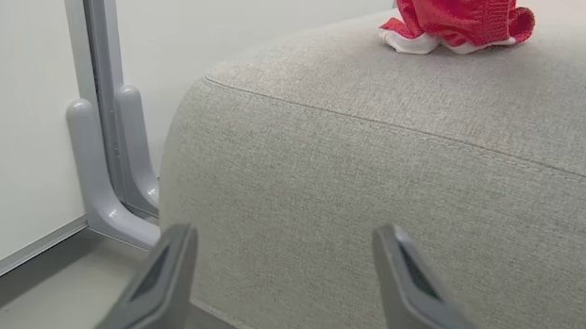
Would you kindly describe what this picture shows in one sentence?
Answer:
A crumpled red and white piece of fabric lies on a light grey upholstered seat beside pale panels and curved grey supports, with two gripper fingers at the bottom of the view.
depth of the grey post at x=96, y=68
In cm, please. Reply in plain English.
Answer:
Looks like 64 cm.
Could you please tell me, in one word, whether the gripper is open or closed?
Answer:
Open
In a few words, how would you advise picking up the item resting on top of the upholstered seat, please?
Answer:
Pinch a fold of fabric and lift gently.
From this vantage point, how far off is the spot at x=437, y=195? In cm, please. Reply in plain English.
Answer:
The camera is 29 cm from the spot at x=437, y=195.
